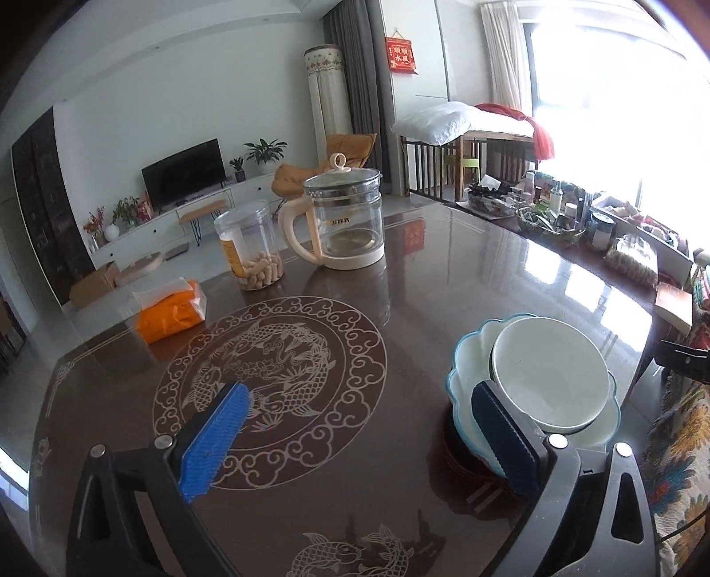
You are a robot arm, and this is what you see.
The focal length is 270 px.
How much depth separates the surface at (x=271, y=517) from the surface at (x=357, y=315), in inches?
=> 9.2 inches
Estimate how far from the lens the surface at (x=558, y=274) is. In inches, please.
=> 18.1 inches
Could you estimate how far the surface at (x=302, y=284) is from the camera, in inches?
=> 20.6 inches
Looking at this photo, would you say the surface at (x=337, y=464) is nearer to the camera than the surface at (x=416, y=150)?
=> yes
What's the camera's distance to the surface at (x=463, y=518), in inches?
=> 7.2 inches
Estimate how far the surface at (x=337, y=464) lies from the surface at (x=463, y=518) in the physical scene. In inches, please.
=> 5.5 inches
